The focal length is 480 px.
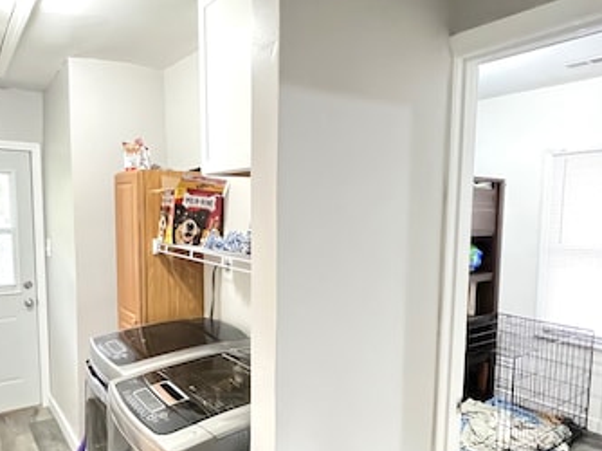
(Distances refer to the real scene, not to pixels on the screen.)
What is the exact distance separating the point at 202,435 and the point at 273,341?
34cm

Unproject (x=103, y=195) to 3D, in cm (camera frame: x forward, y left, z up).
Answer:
(280, 117, 16)

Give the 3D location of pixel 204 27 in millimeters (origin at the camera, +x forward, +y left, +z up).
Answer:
(1919, 384, 758)

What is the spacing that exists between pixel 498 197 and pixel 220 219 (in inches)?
90.4

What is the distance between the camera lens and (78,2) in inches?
79.6

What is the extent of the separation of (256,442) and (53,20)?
2.04 meters

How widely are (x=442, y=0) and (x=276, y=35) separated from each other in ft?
1.99

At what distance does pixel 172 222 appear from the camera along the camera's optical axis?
226cm

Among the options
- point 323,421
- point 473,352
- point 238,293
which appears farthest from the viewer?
point 473,352

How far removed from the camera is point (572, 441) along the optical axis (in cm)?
316

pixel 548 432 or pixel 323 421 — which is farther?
pixel 548 432

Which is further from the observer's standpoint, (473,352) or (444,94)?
(473,352)

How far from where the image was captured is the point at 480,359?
352 centimetres

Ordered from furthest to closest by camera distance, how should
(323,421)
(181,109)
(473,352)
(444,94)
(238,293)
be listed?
1. (473,352)
2. (181,109)
3. (238,293)
4. (444,94)
5. (323,421)

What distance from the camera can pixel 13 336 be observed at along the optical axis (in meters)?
3.45

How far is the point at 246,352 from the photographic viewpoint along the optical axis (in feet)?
6.18

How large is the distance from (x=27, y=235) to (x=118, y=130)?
1326 mm

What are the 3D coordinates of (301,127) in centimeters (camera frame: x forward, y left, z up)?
(118, 0, 23)

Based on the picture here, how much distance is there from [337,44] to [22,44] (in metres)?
2.02

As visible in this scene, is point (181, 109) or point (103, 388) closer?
point (103, 388)

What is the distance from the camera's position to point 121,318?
2.54 meters

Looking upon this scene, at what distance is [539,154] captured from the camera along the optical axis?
12.1 feet

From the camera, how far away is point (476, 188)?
352 centimetres
